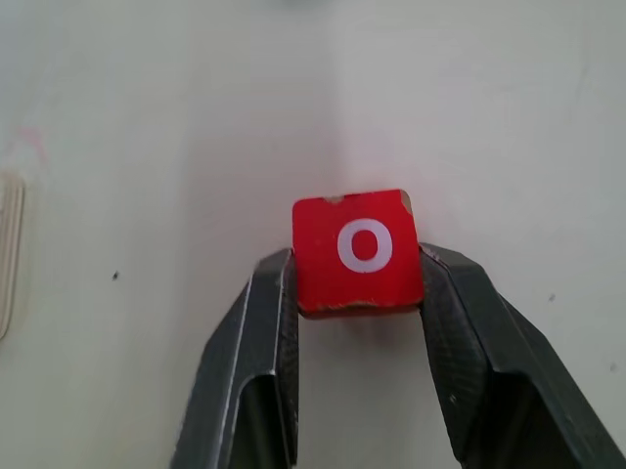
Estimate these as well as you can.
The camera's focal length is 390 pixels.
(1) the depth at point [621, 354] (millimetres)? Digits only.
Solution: 91
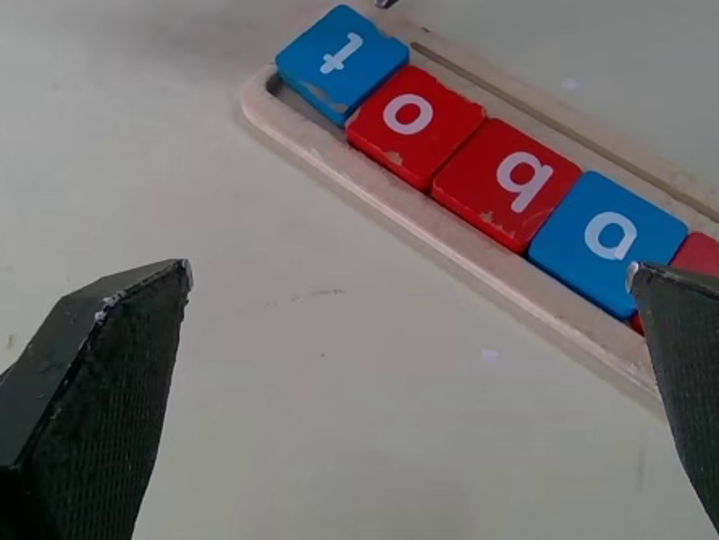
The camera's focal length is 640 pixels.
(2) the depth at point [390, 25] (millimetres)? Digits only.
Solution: 208
